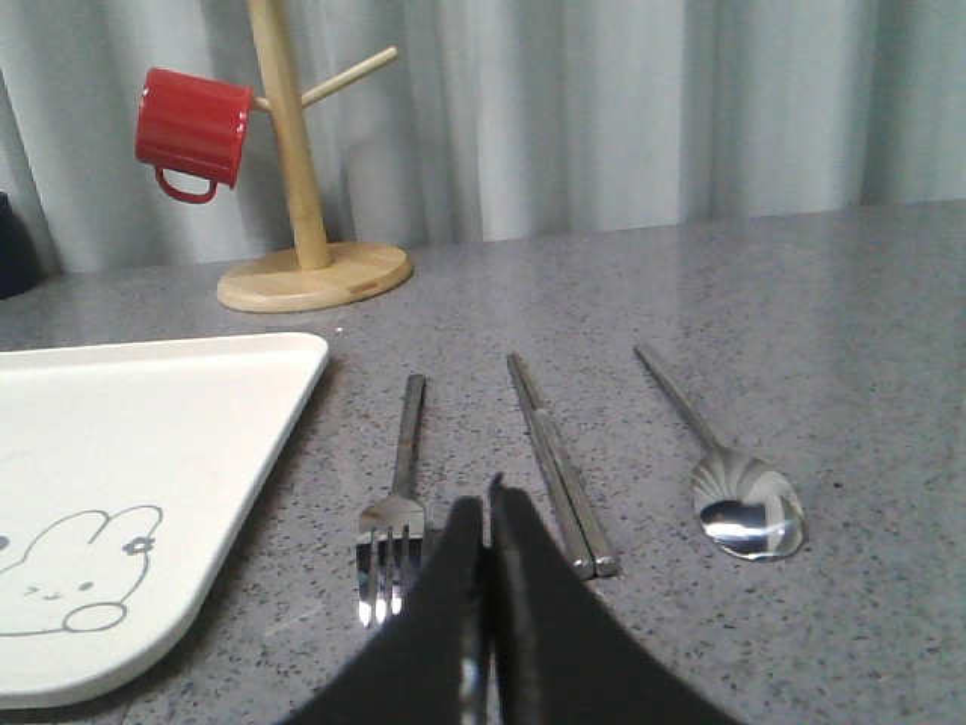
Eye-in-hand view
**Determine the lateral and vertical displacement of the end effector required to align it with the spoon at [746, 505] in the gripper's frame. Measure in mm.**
91 mm right, 75 mm down.

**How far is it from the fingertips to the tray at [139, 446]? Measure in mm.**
About 292 mm.

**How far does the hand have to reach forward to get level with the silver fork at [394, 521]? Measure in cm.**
About 12.8 cm.

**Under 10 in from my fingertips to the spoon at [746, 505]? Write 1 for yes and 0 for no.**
1

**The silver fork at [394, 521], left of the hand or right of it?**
Left.

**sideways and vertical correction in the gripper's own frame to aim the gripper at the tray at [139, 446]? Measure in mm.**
166 mm left, 100 mm down.

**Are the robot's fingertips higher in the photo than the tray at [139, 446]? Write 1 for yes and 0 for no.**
0.

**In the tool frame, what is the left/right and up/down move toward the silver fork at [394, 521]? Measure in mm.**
34 mm left, 81 mm down.

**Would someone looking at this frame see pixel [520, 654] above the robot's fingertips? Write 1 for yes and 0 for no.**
0.

